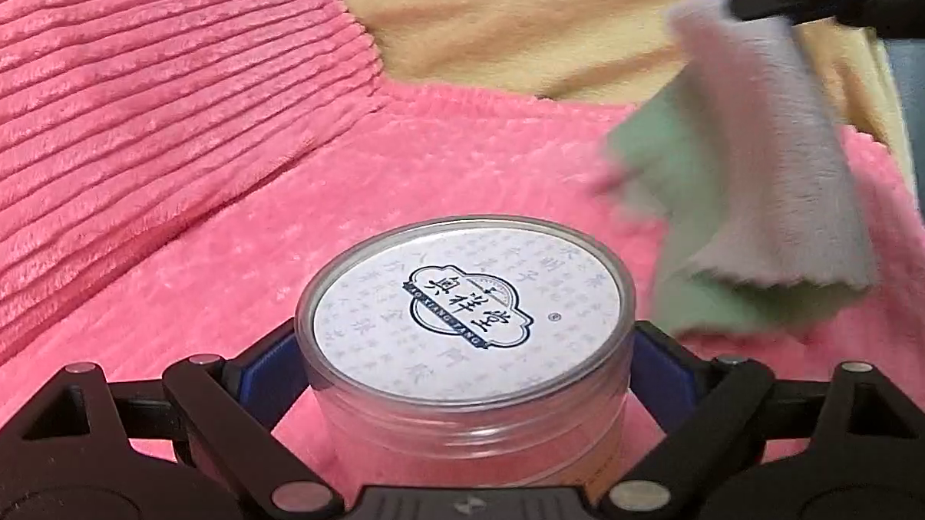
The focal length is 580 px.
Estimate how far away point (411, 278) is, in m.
0.139
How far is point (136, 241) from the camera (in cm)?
38.3
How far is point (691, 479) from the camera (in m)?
0.063
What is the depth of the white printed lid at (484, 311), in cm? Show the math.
Real size ≈ 7.1 cm
Edge pixels: (313, 311), (622, 311)
Apparent size = 622 - 313 = 309 px
Distance = focal length * real size / apparent size = 580 * 7.1 / 309 = 13.3 cm
